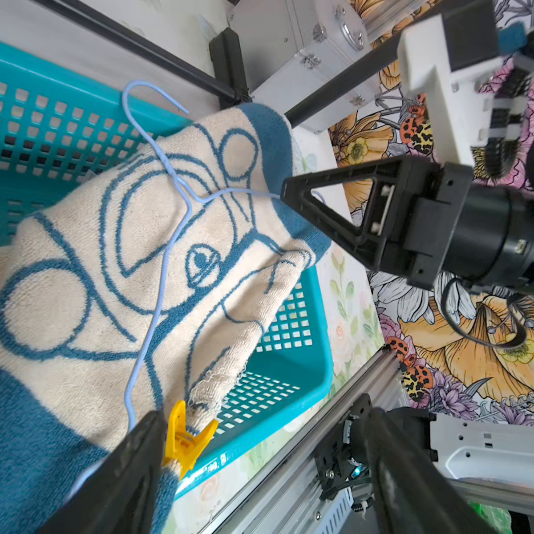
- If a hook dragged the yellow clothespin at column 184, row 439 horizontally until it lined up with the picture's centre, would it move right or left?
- right
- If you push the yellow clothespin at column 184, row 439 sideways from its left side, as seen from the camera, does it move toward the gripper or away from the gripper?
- toward the gripper
